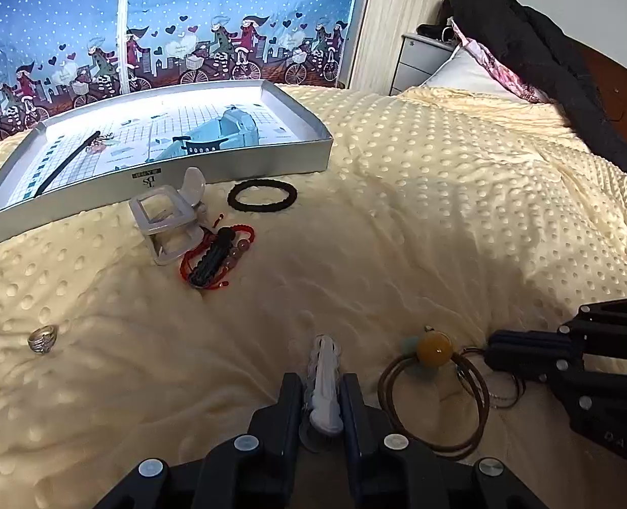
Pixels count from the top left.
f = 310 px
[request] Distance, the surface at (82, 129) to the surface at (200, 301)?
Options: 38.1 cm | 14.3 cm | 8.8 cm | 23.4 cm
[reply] 38.1 cm
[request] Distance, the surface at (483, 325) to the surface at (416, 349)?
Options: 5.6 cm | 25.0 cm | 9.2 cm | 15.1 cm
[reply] 5.6 cm
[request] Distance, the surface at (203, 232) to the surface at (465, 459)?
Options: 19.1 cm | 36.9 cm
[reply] 19.1 cm
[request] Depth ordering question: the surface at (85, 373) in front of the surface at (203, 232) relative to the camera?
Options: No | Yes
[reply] Yes
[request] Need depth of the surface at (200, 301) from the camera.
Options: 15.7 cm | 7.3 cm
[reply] 15.7 cm
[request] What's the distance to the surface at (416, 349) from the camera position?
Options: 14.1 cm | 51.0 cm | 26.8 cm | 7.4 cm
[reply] 14.1 cm
